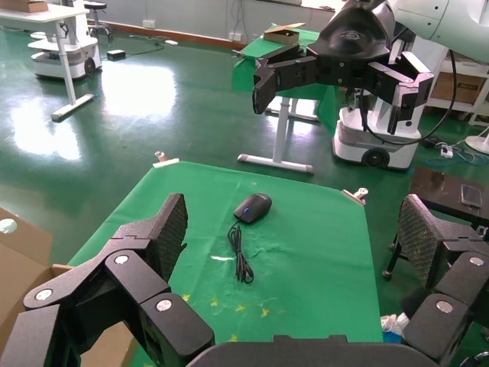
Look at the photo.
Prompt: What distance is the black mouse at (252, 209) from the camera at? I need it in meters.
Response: The black mouse at (252, 209) sits about 0.823 m away.

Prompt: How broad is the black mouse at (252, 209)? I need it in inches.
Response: roughly 2.5 in

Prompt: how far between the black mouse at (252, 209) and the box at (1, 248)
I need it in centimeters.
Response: ~48.7 cm

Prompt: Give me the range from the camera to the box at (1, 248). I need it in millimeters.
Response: Maybe 519 mm.

